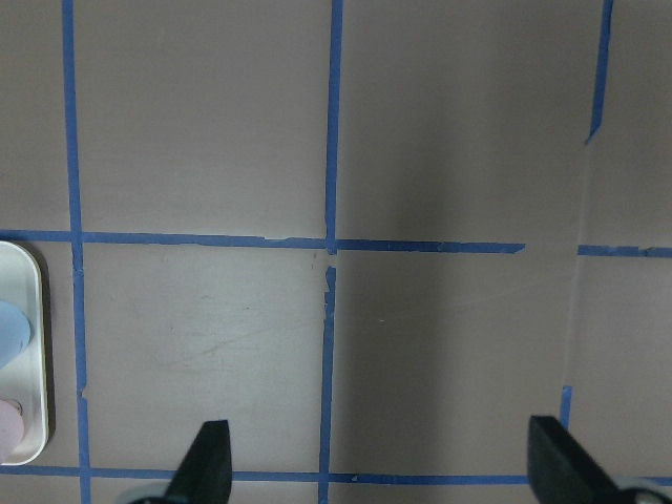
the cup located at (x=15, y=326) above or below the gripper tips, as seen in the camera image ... above
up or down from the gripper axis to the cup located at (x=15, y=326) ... down
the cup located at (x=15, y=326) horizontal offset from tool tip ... 0.313 m left
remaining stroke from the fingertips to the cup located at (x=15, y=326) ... 0.282 m
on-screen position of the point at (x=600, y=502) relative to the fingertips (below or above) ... below
